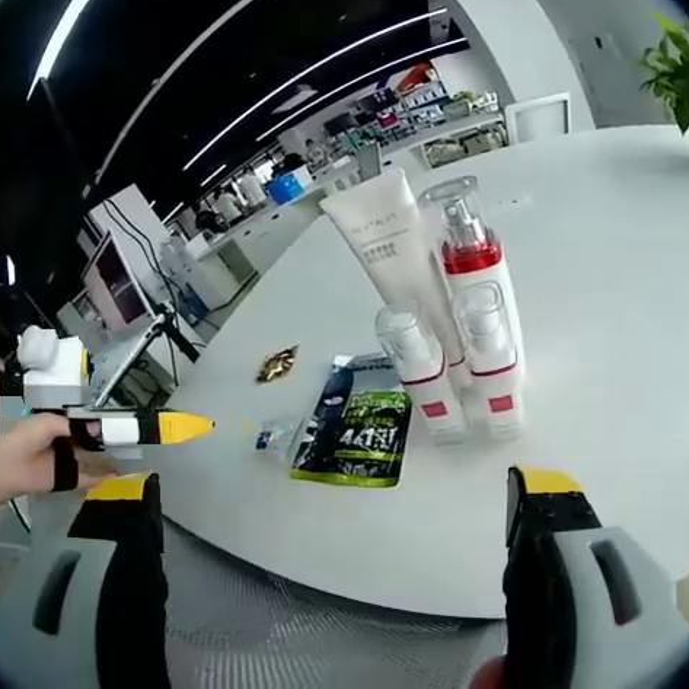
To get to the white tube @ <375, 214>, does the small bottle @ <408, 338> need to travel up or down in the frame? up
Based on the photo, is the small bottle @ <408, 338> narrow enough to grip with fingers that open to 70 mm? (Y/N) Y
